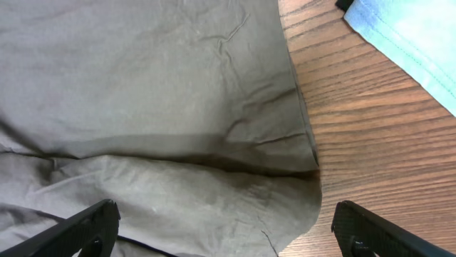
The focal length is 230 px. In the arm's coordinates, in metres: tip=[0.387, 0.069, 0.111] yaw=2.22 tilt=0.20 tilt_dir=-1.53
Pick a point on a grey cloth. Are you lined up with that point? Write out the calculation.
Grey cloth: at (143, 81)
Spot straight below the gripper: (248, 126)
Gap right in the picture ≈ -0.096 m
Gap up in the picture ≈ 0.037 m
Picture right, in the arm's axes = (cos(yaw), sin(yaw)) = (cos(2.22), sin(2.22)) = (-0.605, 0.797)
Picture up, in the arm's axes = (-sin(yaw), cos(yaw)) = (-0.797, -0.605)
Move = gap right · picture right + gap up · picture up = -0.096 · (-0.605, 0.797) + 0.037 · (-0.797, -0.605) = (0.029, -0.099) m
Target = tip + move = (0.387, 0.069) + (0.029, -0.099) = (0.416, -0.030) m
Distance to move = √(0.029² + (-0.099)²) = 0.103 m
Lined up (within 0.02 m)? 0.103 ≥ 0.02, so no
